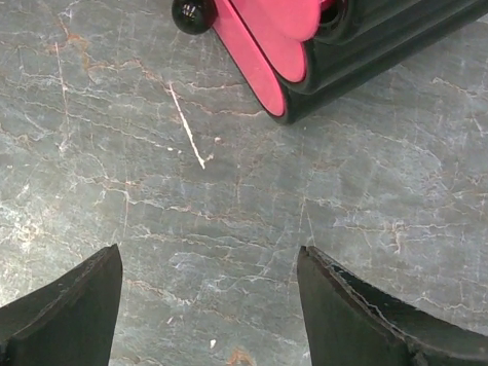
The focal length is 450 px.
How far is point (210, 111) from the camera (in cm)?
32.3
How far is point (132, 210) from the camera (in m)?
0.313
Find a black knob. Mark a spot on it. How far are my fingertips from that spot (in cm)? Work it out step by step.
Where the fingertips would meet: pixel (208, 255), depth ≈ 15.0 cm
Black knob: pixel (192, 8), depth ≈ 28.6 cm
Ahead = object depth − fingertip depth = 28.6 − 15.0 = 13.6 cm
Right of the fingertips ≈ -1.2 cm
Down from the fingertips ≈ -14.3 cm
Straight-line distance = √(ahead² + right² + down²) = √(13.6² + (-1.2)² + (-14.3)²) = 19.8 cm
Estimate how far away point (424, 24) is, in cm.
23.3
